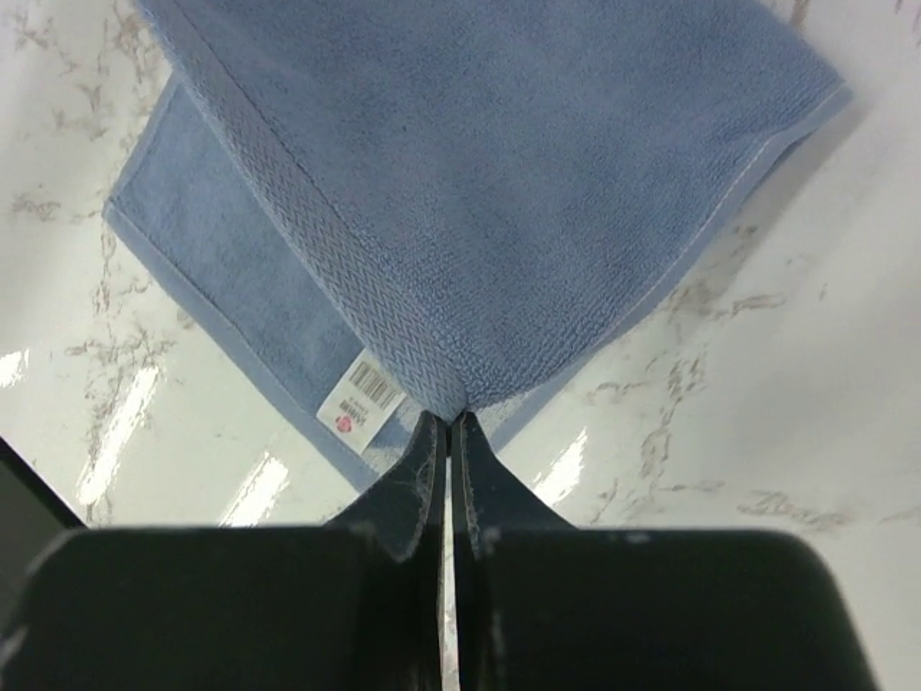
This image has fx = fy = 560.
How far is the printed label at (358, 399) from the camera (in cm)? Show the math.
Actual span ~ 3.0 cm
Opposite edges: (338, 383), (386, 421)
Span in the image = sqrt((386 - 338)**2 + (421 - 383)**2) = 61 px
Depth = focal length * actual span / span in the image = 560 * 3.0 / 61 = 27.5 cm
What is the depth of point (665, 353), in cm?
23.4
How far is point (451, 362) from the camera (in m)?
0.138
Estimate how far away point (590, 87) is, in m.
0.208
